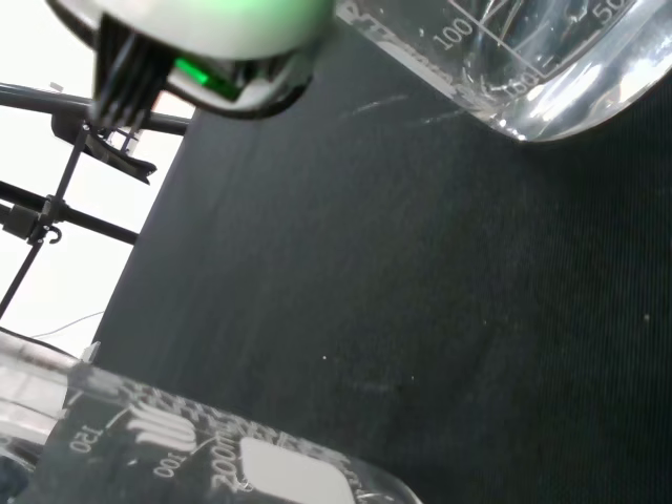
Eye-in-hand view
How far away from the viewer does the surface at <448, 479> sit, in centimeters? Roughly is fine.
12
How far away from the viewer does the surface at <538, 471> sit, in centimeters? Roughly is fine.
11
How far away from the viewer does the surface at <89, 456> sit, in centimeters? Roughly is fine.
8
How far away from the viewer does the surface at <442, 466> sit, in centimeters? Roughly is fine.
13
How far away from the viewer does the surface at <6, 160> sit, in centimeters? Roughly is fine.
258
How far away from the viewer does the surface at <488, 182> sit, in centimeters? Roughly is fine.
16
